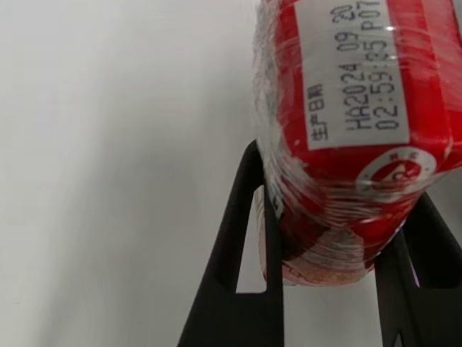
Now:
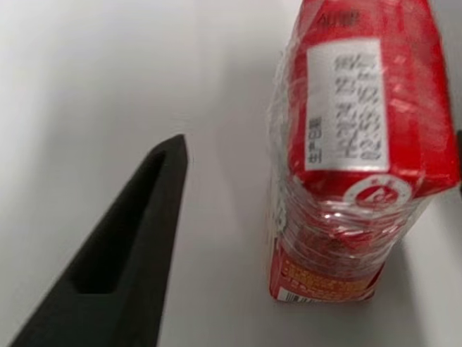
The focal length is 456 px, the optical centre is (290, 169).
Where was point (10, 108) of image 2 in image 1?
[83, 154]
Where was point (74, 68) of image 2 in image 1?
[130, 123]
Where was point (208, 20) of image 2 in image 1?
[233, 85]
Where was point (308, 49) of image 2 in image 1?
moved
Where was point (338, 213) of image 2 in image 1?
moved
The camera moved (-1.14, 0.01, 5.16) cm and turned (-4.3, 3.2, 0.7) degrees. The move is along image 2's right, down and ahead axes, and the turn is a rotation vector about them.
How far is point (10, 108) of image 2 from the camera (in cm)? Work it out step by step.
In image 1: (83, 154)
Lens distortion: small
Without the rotation = (83, 154) rotated by (4.3, -3.2, -0.7) degrees = (50, 121)
Shift in x = 50 - 10 = 40 px
Pixels from centre = 50 - 290 = -240 px
Depth = (focal length * move right - pixels from centre * move ahead) / shift = (456 * (-1.14) - (-240) * 5.16) / 40 = (-519.84 - (-1238.4)) / 40 = 718.56 / 40 = 18.0 cm
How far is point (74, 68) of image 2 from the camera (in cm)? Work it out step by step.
In image 1: (130, 123)
Lens distortion: small
Without the rotation = (130, 123) rotated by (4.3, -3.2, -0.7) degrees = (98, 89)
Shift in x = 98 - 74 = 24 px
Pixels from centre = 98 - 290 = -192 px
Depth = (focal length * move right - pixels from centre * move ahead) / shift = (456 * (-1.14) - (-192) * 5.16) / 24 = (-519.84 - (-990.72)) / 24 = 470.88 / 24 = 19.6 cm
